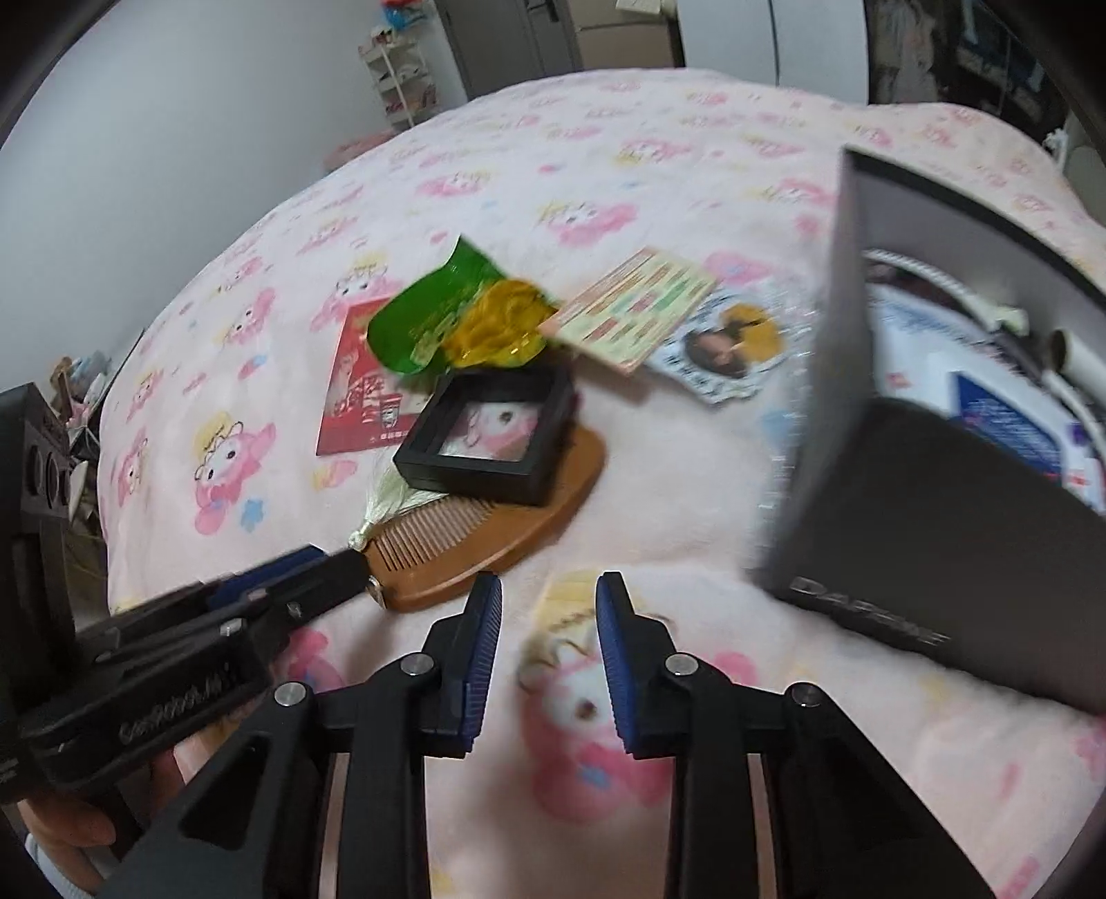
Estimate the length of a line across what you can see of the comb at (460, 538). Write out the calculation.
True size ≈ 11.1 cm
Edges: (377, 582), (604, 464)
Apparent size = √((604 − 377)² + (582 − 464)²) = 256 px
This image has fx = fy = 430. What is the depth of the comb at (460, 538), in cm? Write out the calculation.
Depth = focal length × true size / apparent size = 430 × 11.1 / 256 = 18.6 cm
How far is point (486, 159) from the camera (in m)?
0.461
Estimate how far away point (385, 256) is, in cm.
33.2
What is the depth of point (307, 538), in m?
0.190
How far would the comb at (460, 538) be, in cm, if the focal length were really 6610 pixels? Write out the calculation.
Depth = focal length × true size / apparent size = 6610 × 11.1 / 256 = 286.6 cm
